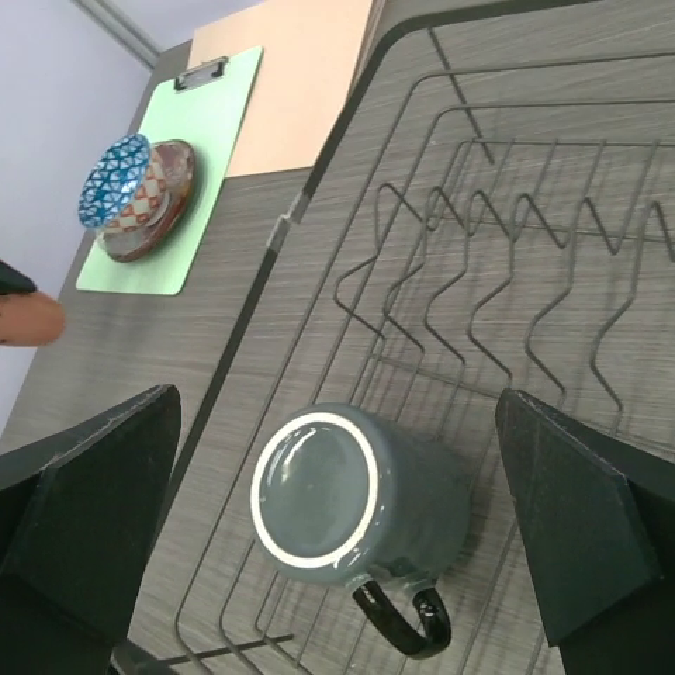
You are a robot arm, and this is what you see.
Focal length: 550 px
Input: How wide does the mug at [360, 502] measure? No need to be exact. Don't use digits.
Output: Eleven centimetres
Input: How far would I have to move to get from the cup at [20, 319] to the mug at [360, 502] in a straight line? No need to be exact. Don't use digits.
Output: Forty centimetres
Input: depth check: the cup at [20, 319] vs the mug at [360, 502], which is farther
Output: The cup
